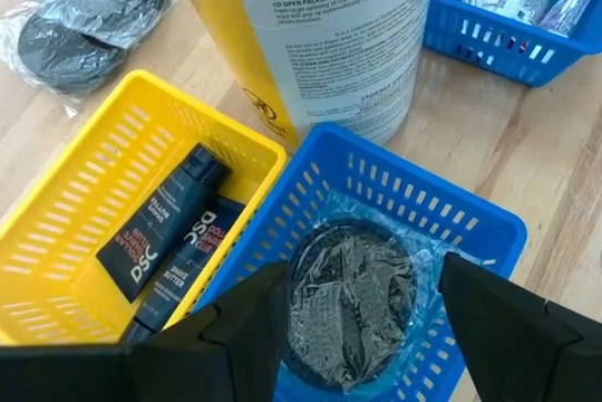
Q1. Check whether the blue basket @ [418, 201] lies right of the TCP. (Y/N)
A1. Y

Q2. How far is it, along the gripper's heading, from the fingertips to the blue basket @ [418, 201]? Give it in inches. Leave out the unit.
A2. 3.2

